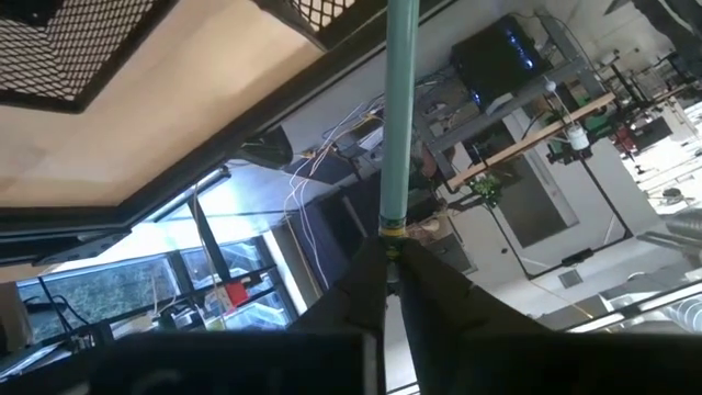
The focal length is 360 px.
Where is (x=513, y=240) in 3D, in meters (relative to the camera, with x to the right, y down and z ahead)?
(1.567, 0.418, 3.369)

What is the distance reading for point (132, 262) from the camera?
310.2 centimetres

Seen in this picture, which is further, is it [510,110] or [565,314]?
[565,314]

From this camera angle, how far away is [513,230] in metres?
3.379

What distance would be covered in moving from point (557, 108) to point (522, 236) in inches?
49.14

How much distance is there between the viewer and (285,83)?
292 mm

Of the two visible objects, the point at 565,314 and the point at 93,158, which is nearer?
the point at 93,158

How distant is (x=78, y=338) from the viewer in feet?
4.524

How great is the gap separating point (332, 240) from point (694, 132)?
3.778 metres

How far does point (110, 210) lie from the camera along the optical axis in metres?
0.344

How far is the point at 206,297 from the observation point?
2.020 meters

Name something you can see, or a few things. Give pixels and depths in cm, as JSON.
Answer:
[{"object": "pale green pencil", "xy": [397, 110], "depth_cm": 8.7}]

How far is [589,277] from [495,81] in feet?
6.906

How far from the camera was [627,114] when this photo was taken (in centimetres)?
318.1

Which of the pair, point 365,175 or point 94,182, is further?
point 365,175

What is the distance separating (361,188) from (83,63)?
426.6cm

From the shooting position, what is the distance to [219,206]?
3.209m

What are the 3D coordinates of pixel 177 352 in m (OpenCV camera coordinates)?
(-0.017, 0.015, 0.035)
